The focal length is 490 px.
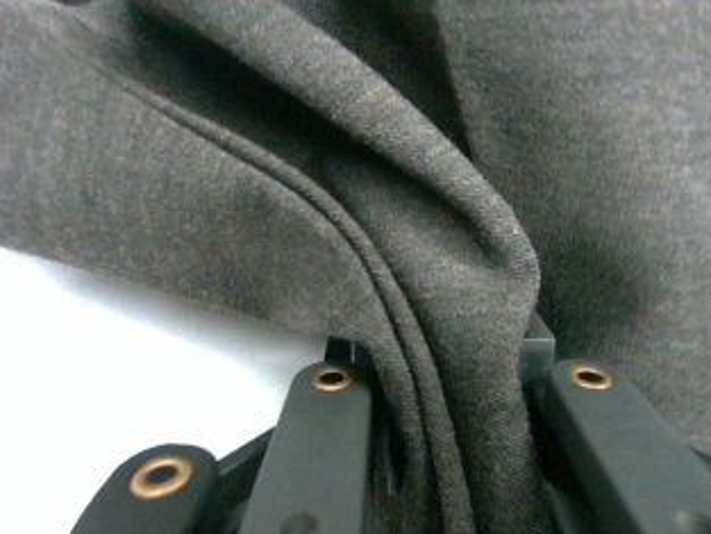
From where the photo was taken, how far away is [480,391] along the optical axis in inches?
2.73

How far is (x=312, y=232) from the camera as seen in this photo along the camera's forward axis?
0.245ft

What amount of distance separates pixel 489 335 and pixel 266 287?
0.118ft

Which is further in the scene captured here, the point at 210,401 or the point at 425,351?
the point at 210,401

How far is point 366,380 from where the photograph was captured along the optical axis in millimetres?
72

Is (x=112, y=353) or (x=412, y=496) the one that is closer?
(x=412, y=496)

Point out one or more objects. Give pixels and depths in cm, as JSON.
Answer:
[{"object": "cloth", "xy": [616, 164], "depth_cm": 8.3}]

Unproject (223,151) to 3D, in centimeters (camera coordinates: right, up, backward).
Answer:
(-2.0, 1.8, -7.8)

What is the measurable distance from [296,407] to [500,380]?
0.03m

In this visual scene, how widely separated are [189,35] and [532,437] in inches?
3.29

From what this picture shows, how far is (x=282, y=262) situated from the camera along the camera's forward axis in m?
0.08

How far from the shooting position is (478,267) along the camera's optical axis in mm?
74

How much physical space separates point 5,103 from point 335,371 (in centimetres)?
7.0

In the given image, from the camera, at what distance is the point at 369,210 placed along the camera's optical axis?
0.08 m

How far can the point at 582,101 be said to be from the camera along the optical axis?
0.08 meters

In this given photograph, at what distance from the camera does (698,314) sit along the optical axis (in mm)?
86

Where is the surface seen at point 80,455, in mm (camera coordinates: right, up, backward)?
(-60, -41, -112)
